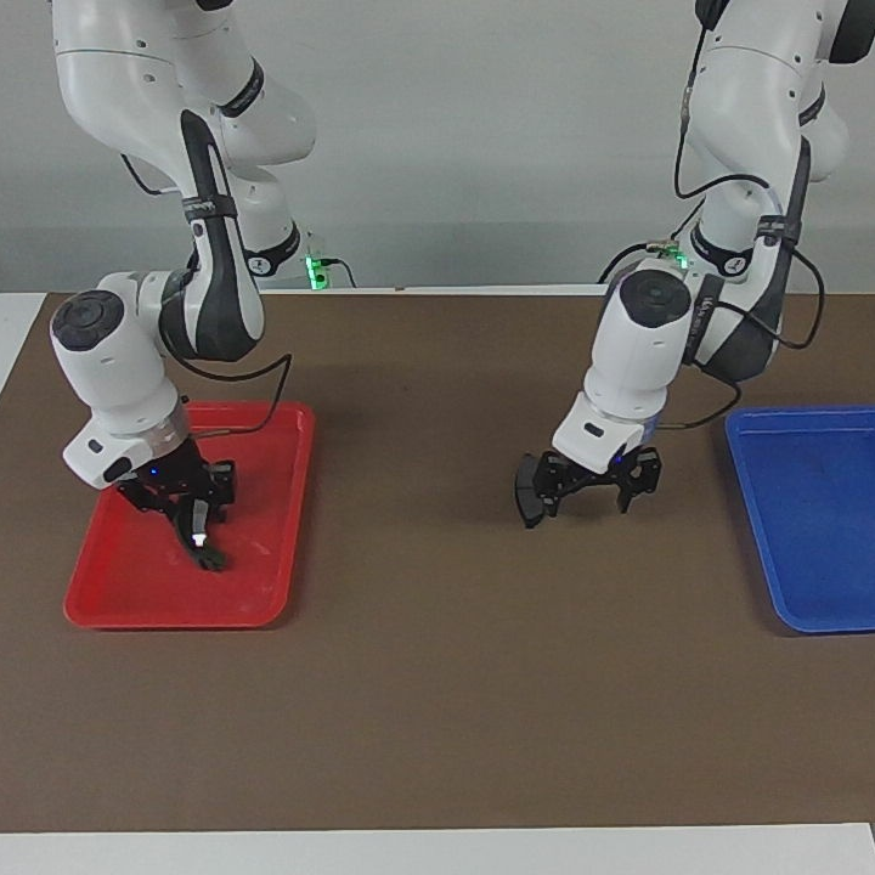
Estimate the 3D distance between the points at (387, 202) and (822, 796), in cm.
155.3
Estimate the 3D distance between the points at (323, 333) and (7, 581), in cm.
54.3
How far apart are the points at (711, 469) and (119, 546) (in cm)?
79.6
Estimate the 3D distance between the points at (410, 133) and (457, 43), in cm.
22.9
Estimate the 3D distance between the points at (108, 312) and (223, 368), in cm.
43.1
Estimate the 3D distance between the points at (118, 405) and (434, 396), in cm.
46.3
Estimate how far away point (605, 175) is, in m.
1.809
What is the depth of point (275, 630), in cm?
90.0
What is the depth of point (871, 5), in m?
0.787
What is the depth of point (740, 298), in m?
0.756
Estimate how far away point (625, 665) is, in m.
0.886
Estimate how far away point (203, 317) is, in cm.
78.3
